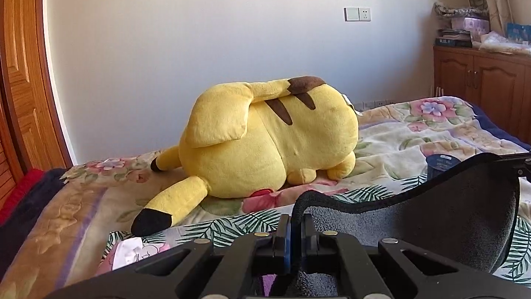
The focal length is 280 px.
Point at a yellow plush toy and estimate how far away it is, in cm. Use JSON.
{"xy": [266, 145], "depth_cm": 51.9}
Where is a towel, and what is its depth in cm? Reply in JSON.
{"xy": [451, 226], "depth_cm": 19.6}
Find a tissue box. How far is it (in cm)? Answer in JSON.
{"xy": [129, 252], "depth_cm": 25.3}
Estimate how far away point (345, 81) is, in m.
1.580
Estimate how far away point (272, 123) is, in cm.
53.5
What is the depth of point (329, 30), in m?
1.443
